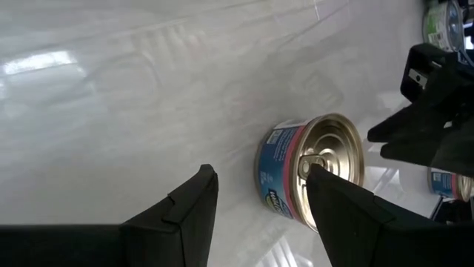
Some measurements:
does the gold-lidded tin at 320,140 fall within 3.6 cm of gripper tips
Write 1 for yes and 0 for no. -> 0
